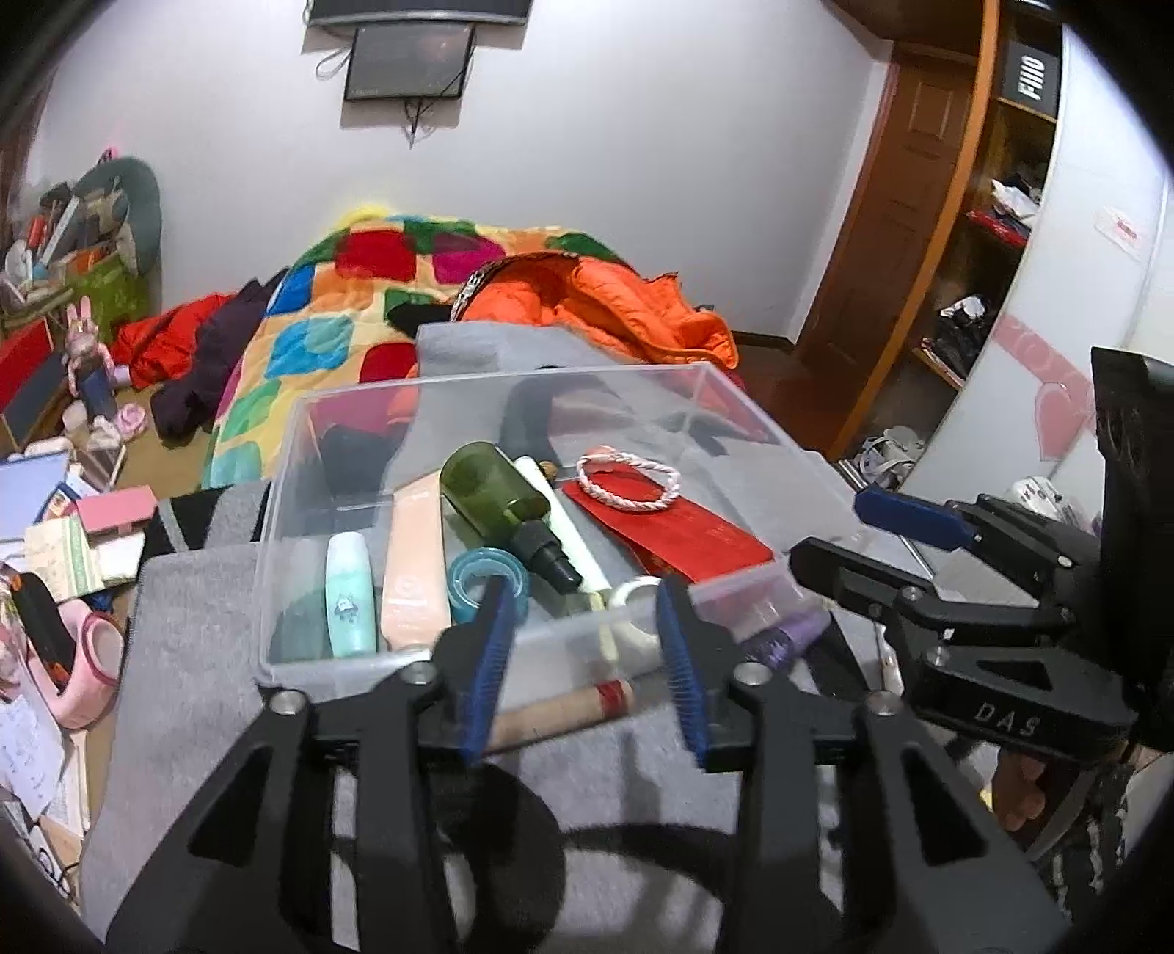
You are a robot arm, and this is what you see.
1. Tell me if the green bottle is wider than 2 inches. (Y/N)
N
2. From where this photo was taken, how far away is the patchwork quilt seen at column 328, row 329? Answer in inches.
21.9 inches
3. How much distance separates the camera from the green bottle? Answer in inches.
8.7 inches
